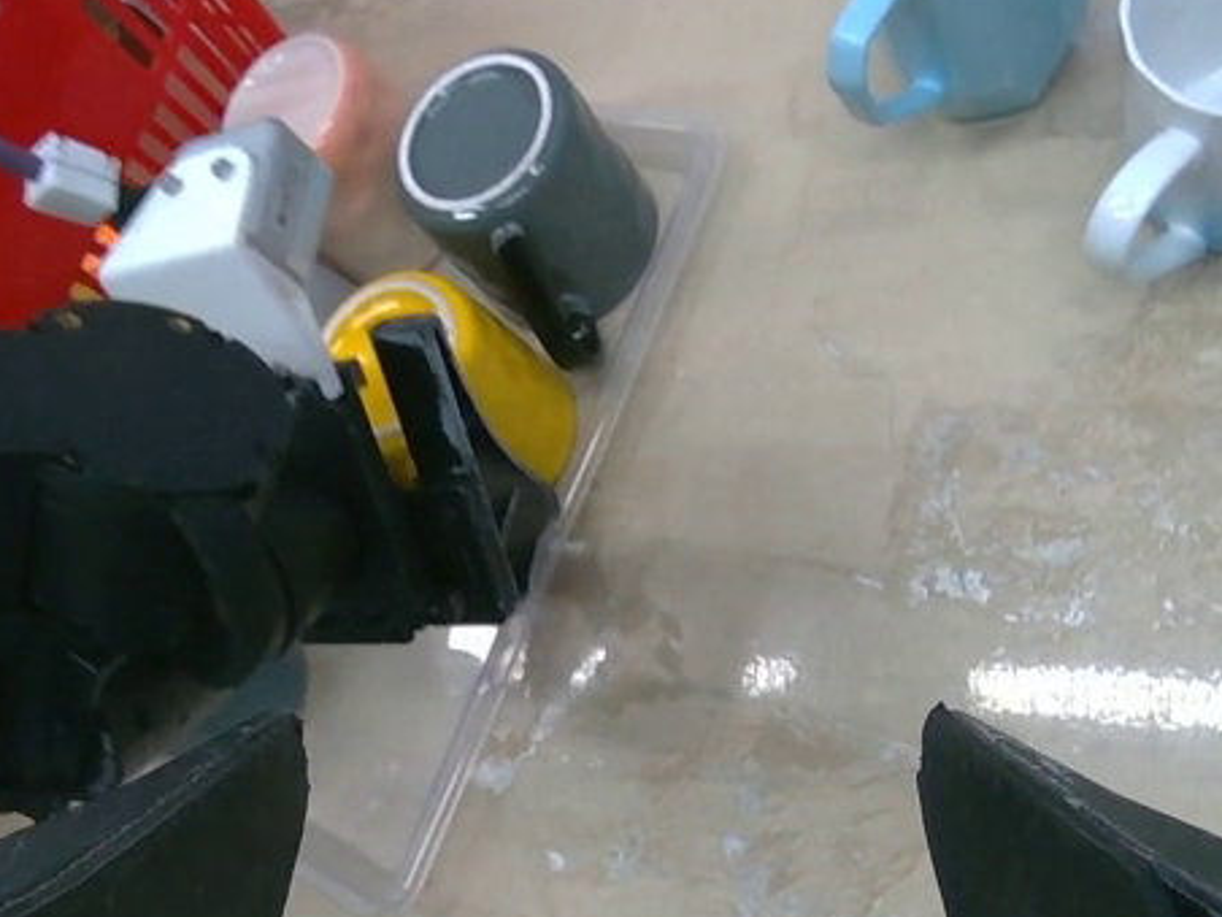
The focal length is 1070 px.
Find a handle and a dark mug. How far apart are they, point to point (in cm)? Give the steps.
Handle: at (1117, 244), depth ≈ 32.1 cm
Dark mug: at (517, 182), depth ≈ 40.8 cm
Offset across the image ≈ 19.8 cm
Depth offset = 40.8 - 32.1 = 8.7 cm
Straight-line distance = √(offset across the image² + depth offset²) = √(19.8² + 8.7²) = 21.6 cm
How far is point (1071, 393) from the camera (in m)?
0.388
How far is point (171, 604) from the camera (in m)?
0.227
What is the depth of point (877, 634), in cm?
40.0
